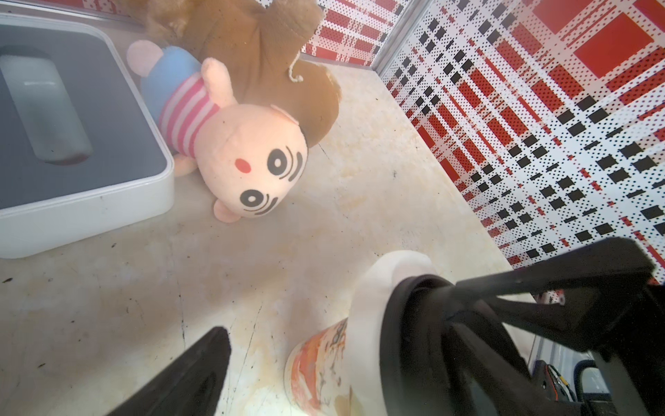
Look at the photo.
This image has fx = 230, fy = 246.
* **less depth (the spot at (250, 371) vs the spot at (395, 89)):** The spot at (250, 371)
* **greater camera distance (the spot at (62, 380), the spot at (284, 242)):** The spot at (284, 242)
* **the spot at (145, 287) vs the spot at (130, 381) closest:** The spot at (130, 381)
